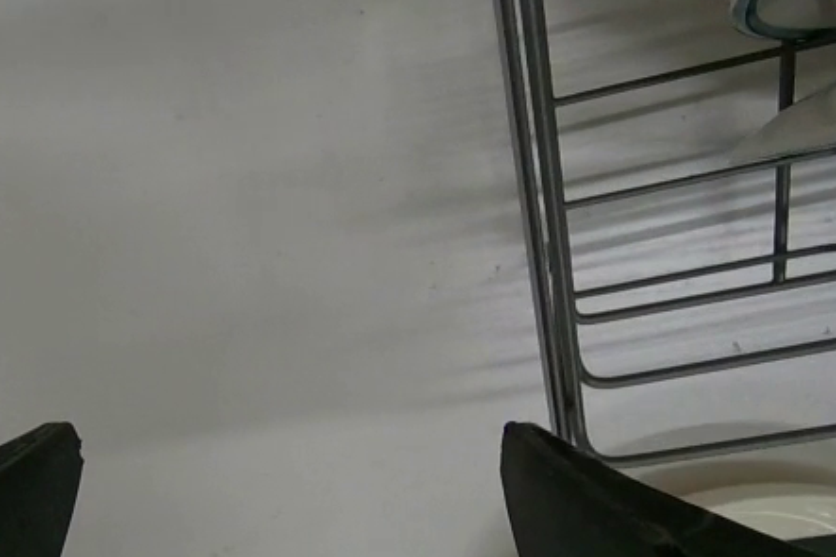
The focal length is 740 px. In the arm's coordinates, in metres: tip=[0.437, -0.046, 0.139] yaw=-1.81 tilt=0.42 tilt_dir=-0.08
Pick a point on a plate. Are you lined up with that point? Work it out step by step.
Plate: pixel (780, 508)
Where the gripper would land: (320, 248)
Offset right in the image ≈ 0.185 m
Offset up in the image ≈ -0.107 m
Image right, in the arm's axes = (cos(yaw), sin(yaw)) = (cos(-1.81), sin(-1.81)) = (-0.237, -0.972)
Image up, in the arm's axes = (-sin(yaw), cos(yaw)) = (0.972, -0.237)
Move = offset right × image right + offset up × image up = 0.185 × (-0.237, -0.972) + (-0.107) × (0.972, -0.237) = (-0.148, -0.154) m
Goal = tip + move = (0.437, -0.046) + (-0.148, -0.154) = (0.289, -0.200) m
Distance to move = √((-0.148)² + (-0.154)²) = 0.214 m
Lined up (within 0.02 m)? 0.214 ≥ 0.02, so no
